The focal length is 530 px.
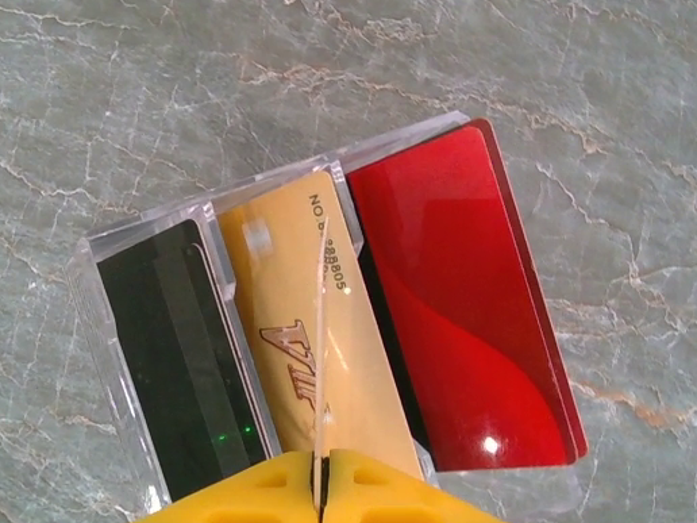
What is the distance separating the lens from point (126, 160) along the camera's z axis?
0.578ft

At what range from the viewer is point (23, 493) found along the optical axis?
16.3 centimetres

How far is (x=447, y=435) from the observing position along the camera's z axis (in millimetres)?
142

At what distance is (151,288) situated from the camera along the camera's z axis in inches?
5.54

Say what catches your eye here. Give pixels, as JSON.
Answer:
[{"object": "thin pale credit card", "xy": [319, 399]}, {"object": "clear tray", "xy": [110, 250]}]

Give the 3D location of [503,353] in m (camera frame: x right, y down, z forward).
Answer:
(0.038, 0.023, 0.132)

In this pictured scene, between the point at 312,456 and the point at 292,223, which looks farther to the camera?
the point at 292,223

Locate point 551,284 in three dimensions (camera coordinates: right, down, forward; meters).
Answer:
(0.076, 0.009, 0.206)

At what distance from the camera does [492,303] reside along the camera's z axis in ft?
0.433

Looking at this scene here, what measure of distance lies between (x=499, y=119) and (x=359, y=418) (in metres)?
0.128

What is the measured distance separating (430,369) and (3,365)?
0.136 metres

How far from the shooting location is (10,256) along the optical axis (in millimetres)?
167

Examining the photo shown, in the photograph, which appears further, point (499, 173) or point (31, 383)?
point (31, 383)

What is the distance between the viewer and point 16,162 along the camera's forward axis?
6.65 inches

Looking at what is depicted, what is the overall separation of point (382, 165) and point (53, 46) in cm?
12.2

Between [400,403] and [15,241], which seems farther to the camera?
[15,241]

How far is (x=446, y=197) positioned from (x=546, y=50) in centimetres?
11.3

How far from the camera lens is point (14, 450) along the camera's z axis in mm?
163
